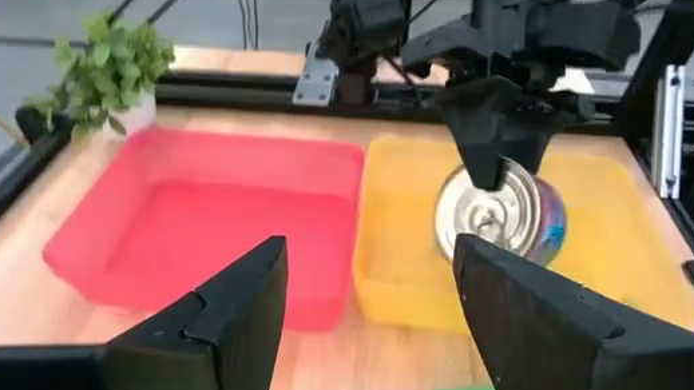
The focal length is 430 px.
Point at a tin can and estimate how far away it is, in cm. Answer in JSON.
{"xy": [512, 215], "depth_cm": 30.6}
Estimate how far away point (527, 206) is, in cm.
30.1
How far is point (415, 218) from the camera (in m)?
0.47
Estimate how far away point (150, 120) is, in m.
0.56
